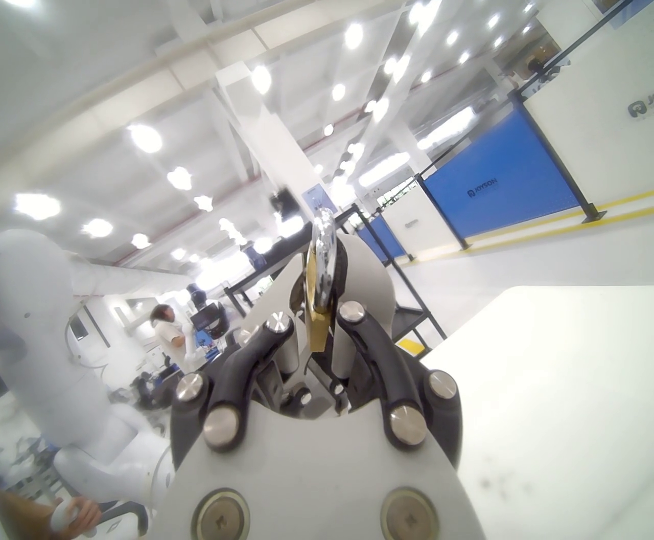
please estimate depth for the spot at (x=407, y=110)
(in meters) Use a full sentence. The distance between the lens and the spot at (x=407, y=110) is 5.82 meters.
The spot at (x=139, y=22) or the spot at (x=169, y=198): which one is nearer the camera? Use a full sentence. In the comparison between the spot at (x=139, y=22) and the spot at (x=169, y=198), the closer to the camera is the spot at (x=139, y=22).
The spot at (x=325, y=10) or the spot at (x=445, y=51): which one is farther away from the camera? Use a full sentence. Comparing how far the spot at (x=325, y=10) and the spot at (x=445, y=51) are from the camera, the farther is the spot at (x=445, y=51).
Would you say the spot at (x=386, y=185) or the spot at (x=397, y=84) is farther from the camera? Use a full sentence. Measured from the camera, the farther of the spot at (x=386, y=185) and the spot at (x=397, y=84) is the spot at (x=386, y=185).
